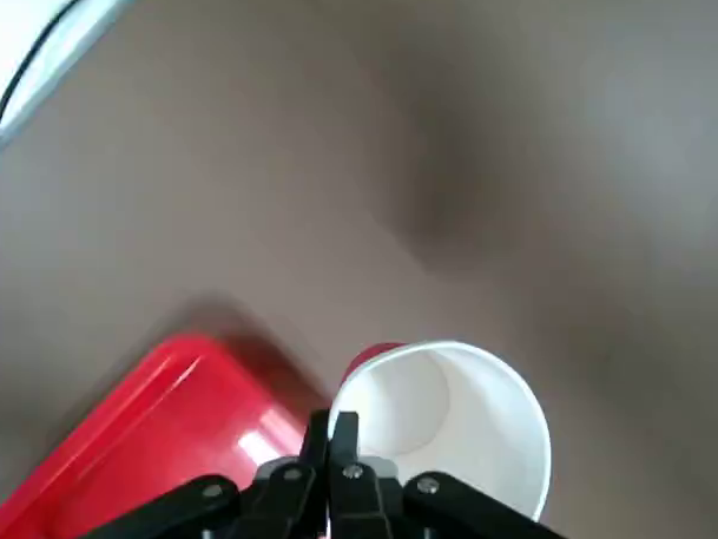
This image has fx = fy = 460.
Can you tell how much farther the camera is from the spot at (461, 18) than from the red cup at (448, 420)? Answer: That's about 10.6 centimeters.
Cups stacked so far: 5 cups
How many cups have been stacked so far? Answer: 5 cups
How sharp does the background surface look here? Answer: It looks blurry and smooth, with soft shadows across it.
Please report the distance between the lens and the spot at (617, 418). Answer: Its depth is about 32.7 centimeters.
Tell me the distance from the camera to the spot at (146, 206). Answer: That's 33.1 centimeters.
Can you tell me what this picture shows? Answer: A black gripper is at the rim of a cup with a white inside and a red outside, next to a shiny red container on a plain grayish-brown surface.
